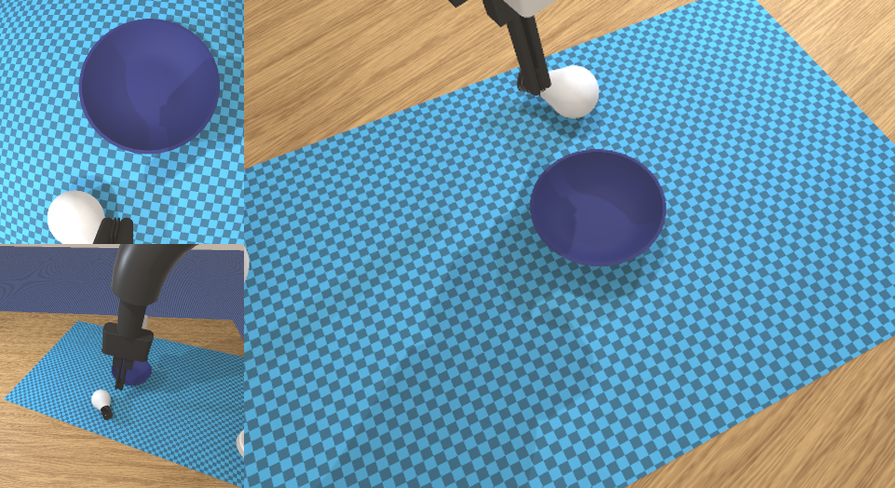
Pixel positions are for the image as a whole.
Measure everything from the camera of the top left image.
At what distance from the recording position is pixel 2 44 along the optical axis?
0.263 metres

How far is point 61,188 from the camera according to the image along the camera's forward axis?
0.225 metres

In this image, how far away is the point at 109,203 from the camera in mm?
215

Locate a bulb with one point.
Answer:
[76, 221]

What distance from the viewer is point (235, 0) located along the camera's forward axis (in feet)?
0.710

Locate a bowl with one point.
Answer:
(149, 86)

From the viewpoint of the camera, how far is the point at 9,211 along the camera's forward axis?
233 millimetres

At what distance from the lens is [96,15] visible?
24.3 cm

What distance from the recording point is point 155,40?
0.213 metres

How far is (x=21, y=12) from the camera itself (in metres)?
0.264
